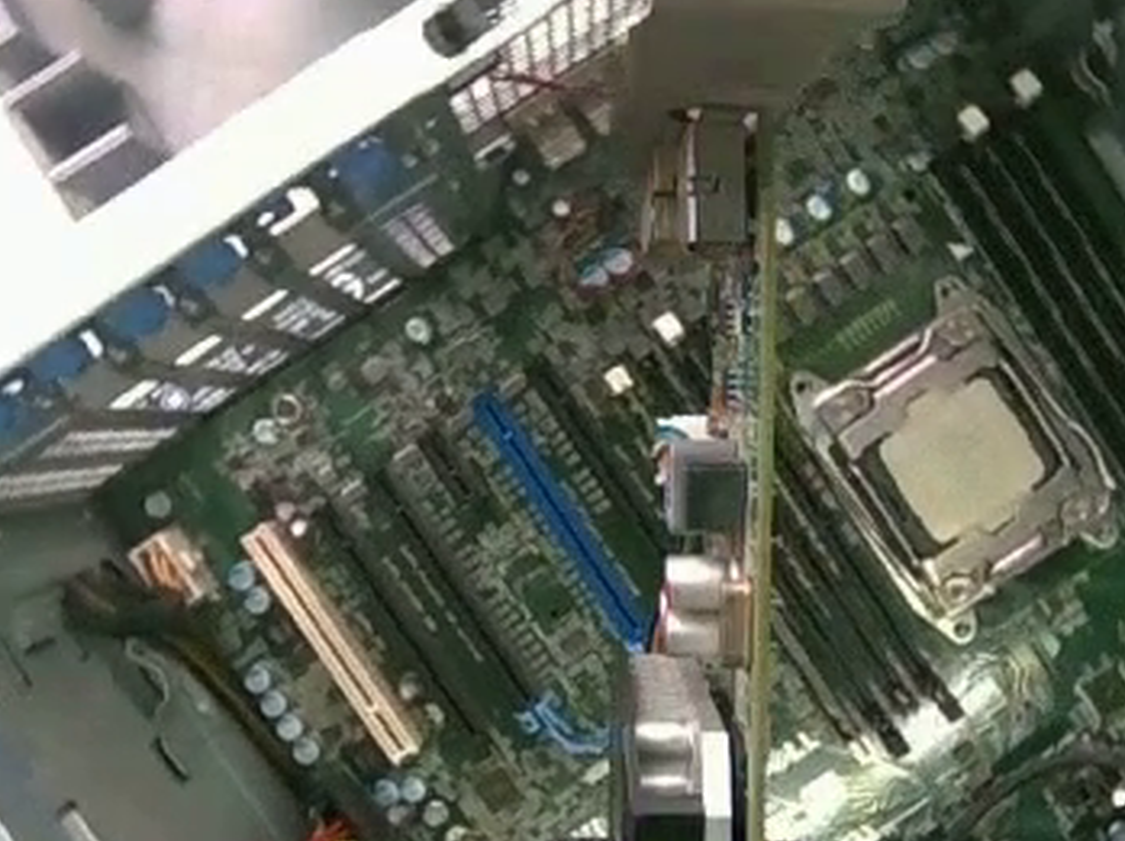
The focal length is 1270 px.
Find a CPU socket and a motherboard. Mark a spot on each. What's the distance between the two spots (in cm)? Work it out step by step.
CPU socket: pixel (962, 468), depth ≈ 40.2 cm
Motherboard: pixel (1049, 536), depth ≈ 40.6 cm
Difference across the image ≈ 3.6 cm
Depth difference = 40.6 − 40.2 = 0.4 cm
Distance = √(difference across the image² + depth difference²) = √(3.6² + 0.4²) = 3.6 cm
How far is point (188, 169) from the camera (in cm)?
25.2
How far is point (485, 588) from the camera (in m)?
0.41
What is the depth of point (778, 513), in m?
0.41
